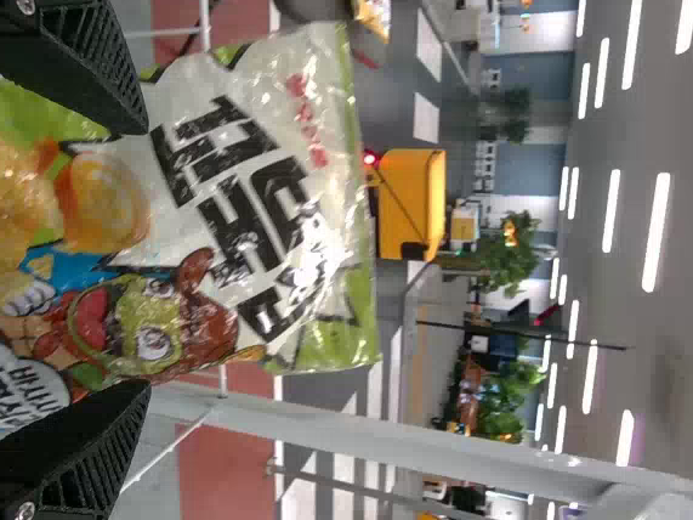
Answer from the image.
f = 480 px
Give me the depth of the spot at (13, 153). I'd estimate 7.0 in.
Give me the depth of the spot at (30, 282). I'd estimate 6.9 in.
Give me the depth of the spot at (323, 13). I'd estimate 41.0 in.
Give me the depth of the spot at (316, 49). I'd estimate 8.8 in.
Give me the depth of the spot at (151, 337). I'd estimate 7.4 in.
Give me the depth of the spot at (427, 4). I'd estimate 220.6 in.
